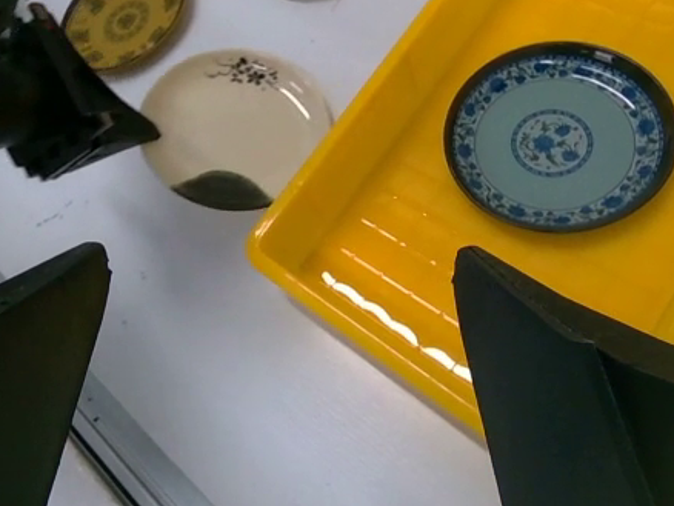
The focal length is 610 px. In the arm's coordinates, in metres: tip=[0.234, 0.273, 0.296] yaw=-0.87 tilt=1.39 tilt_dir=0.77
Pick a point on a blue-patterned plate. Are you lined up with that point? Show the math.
Blue-patterned plate: at (562, 133)
Spot straight below the gripper: (428, 399)
Gap right in the picture ≈ 0.105 m
Gap up in the picture ≈ 0.181 m
Picture right, in the arm's axes = (cos(yaw), sin(yaw)) = (cos(-0.87), sin(-0.87)) = (0.645, -0.764)
Picture up, in the arm's axes = (-sin(yaw), cos(yaw)) = (0.764, 0.645)
Move = gap right · picture right + gap up · picture up = 0.105 · (0.645, -0.764) + 0.181 · (0.764, 0.645) = (0.206, 0.037) m
Target = tip + move = (0.234, 0.273) + (0.206, 0.037) = (0.440, 0.310) m
Length of the move = √(0.206² + 0.037²) = 0.209 m
Lined up (within 0.02 m)? 0.209 ≥ 0.02, so no
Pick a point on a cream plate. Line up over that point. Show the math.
Cream plate: at (242, 116)
Spot straight below the gripper: (428, 399)
Gap right in the picture ≈ -0.135 m
Gap up in the picture ≈ 0.234 m
Picture right, in the arm's axes = (cos(yaw), sin(yaw)) = (cos(-0.87), sin(-0.87)) = (0.645, -0.764)
Picture up, in the arm's axes = (-sin(yaw), cos(yaw)) = (0.764, 0.645)
Move = gap right · picture right + gap up · picture up = -0.135 · (0.645, -0.764) + 0.234 · (0.764, 0.645) = (0.092, 0.254) m
Target = tip + move = (0.234, 0.273) + (0.092, 0.254) = (0.326, 0.527) m
Length of the move = √(0.092² + 0.254²) = 0.270 m
Lined up to begin with (within 0.02 m)? 0.270 ≥ 0.02, so no
